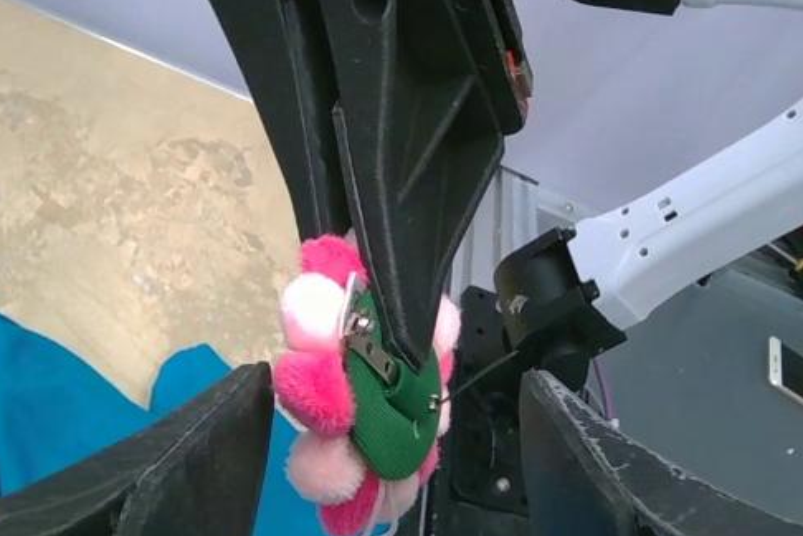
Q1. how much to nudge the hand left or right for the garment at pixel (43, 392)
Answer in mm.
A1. Estimate: 179 mm to the left.

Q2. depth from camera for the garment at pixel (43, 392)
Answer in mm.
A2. Looks like 341 mm.

